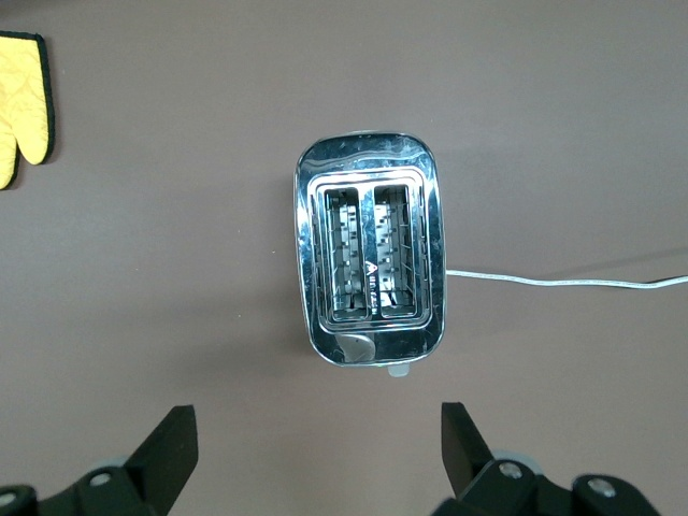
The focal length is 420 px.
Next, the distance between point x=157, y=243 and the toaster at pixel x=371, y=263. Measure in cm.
About 35.9cm.
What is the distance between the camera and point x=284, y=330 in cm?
62.9cm from the camera.
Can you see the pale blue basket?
No.
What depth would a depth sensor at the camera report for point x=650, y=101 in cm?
Approximately 58.6cm.
